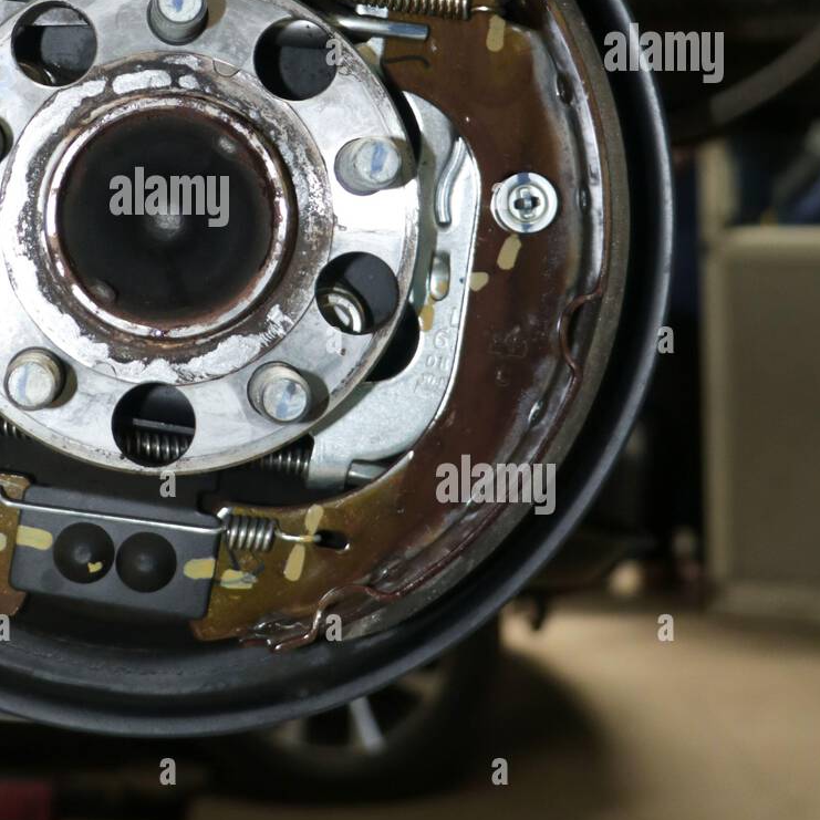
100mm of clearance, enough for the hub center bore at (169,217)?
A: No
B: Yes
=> B
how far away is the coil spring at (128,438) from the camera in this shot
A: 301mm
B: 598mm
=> B
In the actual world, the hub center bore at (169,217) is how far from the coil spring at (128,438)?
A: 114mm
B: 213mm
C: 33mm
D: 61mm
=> D
